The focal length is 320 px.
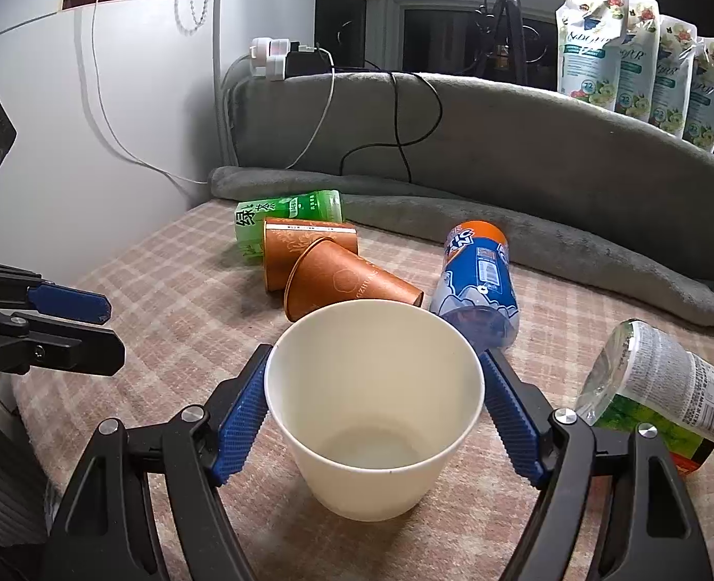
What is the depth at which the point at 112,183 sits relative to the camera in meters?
0.369

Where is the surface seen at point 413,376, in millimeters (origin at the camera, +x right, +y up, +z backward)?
(25, -39, -137)

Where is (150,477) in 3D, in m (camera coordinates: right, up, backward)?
(-0.130, -0.118, -0.140)

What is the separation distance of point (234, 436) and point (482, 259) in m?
0.203

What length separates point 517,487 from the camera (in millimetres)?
141

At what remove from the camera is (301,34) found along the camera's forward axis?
57.0 centimetres

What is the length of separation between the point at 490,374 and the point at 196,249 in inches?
14.69

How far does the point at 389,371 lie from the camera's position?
143mm

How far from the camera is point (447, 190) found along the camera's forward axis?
0.373m

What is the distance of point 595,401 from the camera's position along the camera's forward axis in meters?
0.140

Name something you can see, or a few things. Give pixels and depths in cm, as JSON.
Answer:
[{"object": "white cup", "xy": [374, 406], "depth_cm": 15.4}]

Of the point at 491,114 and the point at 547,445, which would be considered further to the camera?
the point at 491,114

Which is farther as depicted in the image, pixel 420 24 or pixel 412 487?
pixel 420 24

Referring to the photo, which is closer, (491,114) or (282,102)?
(491,114)

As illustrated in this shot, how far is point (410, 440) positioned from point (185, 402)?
15.5 centimetres

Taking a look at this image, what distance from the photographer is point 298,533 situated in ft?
0.421

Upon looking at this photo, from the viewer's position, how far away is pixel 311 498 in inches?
5.75

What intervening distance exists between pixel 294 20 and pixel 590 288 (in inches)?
31.24
